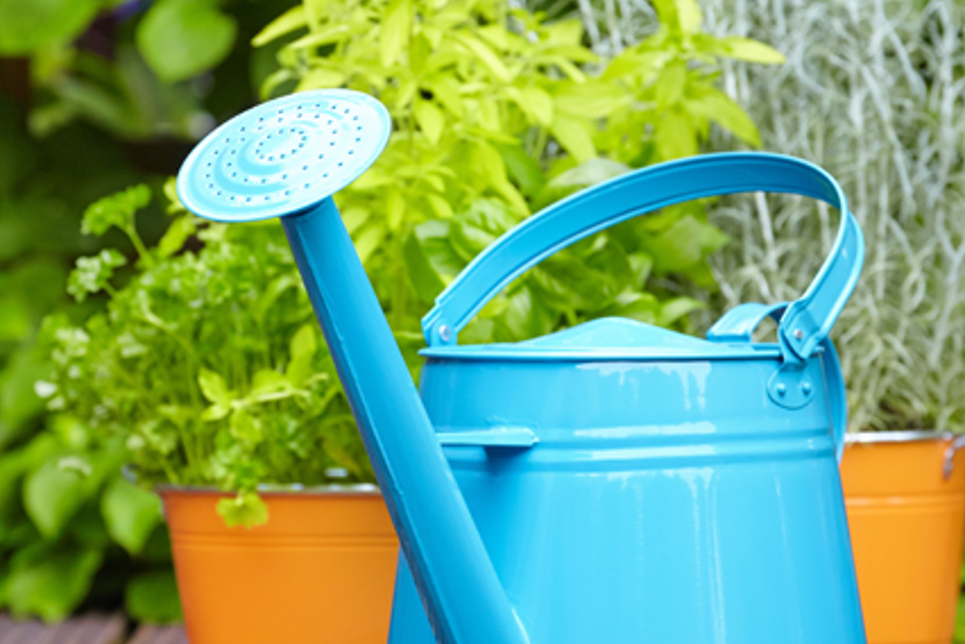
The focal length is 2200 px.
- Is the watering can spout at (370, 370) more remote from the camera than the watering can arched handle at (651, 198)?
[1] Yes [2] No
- [2] No
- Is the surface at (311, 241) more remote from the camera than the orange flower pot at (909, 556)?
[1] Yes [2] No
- [2] No
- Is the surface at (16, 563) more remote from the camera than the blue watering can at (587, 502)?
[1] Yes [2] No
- [1] Yes
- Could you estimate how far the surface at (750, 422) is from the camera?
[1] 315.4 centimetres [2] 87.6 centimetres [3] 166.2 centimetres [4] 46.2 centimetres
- [2] 87.6 centimetres
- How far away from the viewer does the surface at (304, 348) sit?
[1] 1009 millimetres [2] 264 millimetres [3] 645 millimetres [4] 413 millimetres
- [1] 1009 millimetres
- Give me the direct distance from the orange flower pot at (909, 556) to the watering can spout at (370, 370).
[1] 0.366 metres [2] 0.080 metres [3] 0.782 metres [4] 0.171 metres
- [1] 0.366 metres
